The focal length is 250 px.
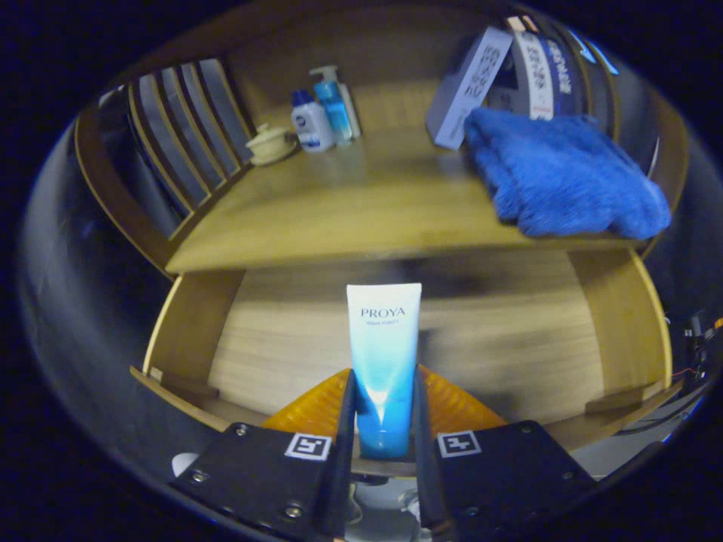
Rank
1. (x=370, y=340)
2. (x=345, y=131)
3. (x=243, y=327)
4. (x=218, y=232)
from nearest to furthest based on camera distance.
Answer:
1. (x=370, y=340)
2. (x=218, y=232)
3. (x=243, y=327)
4. (x=345, y=131)

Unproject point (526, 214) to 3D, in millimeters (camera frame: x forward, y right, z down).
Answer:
(134, 108, -45)

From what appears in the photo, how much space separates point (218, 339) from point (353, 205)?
0.904 feet

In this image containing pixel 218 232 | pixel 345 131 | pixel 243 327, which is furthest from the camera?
pixel 345 131

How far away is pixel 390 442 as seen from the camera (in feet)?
0.33

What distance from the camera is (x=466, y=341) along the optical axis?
219 mm

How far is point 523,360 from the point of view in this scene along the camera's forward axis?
7.34 inches

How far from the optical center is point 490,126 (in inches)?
6.36

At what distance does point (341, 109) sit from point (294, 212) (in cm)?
23.9

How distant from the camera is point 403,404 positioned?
0.365 feet

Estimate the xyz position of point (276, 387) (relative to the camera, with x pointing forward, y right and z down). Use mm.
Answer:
(235, -99, 146)

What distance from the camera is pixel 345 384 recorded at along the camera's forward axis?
0.387ft

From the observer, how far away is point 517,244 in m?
0.15

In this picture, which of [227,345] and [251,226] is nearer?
[251,226]

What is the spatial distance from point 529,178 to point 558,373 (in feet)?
0.68

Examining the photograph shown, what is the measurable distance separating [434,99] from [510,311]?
0.40 metres

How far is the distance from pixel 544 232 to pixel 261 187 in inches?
13.74

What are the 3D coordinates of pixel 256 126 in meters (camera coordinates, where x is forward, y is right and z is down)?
(0.391, -0.226, -0.341)

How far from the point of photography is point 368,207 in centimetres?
22.1

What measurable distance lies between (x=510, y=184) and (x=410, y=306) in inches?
4.60

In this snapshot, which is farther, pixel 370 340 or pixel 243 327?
pixel 243 327

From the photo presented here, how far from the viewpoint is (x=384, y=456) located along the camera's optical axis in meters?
0.10
